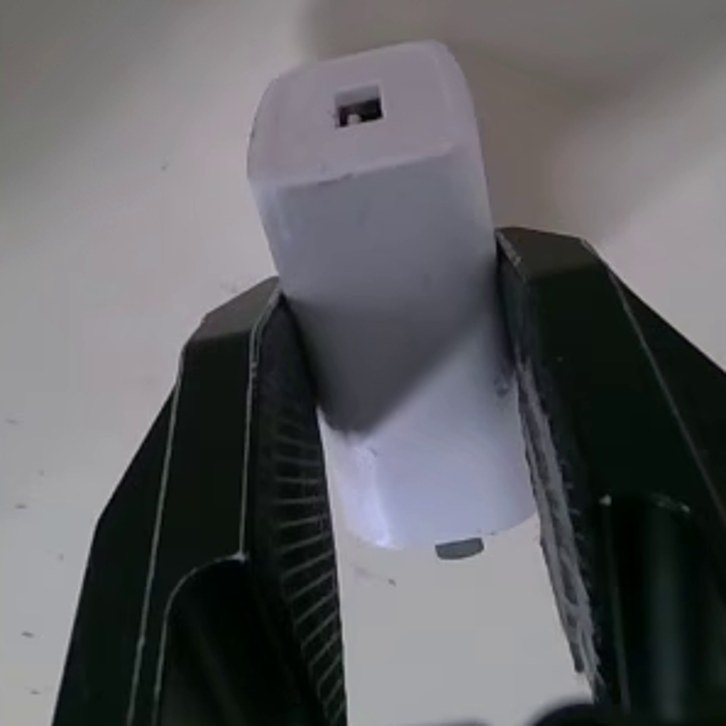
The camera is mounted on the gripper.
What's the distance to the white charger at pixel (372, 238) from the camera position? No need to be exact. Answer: 9 cm
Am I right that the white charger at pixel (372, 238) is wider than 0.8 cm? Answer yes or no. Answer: yes
